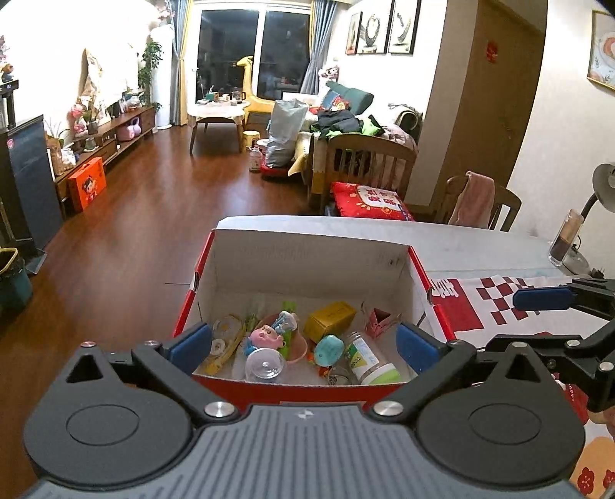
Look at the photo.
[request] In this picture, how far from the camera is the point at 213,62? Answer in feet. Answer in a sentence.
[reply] The camera depth at the point at 213,62 is 12.2 ft.
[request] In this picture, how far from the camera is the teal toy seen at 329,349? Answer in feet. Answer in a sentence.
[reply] The camera depth at the teal toy seen at 329,349 is 1.0 ft.
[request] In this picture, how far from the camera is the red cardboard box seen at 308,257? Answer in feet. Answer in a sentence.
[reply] The camera depth at the red cardboard box seen at 308,257 is 1.3 ft.
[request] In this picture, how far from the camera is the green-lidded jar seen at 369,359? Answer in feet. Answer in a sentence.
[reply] The camera depth at the green-lidded jar seen at 369,359 is 1.0 ft.
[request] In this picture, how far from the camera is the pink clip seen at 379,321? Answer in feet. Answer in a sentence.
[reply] The camera depth at the pink clip seen at 379,321 is 1.2 ft.
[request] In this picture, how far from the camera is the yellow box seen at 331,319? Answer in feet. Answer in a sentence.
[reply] The camera depth at the yellow box seen at 331,319 is 1.1 ft.
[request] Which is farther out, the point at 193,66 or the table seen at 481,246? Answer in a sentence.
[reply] Comparing how far the point at 193,66 and the table seen at 481,246 are from the camera, the farther is the point at 193,66.
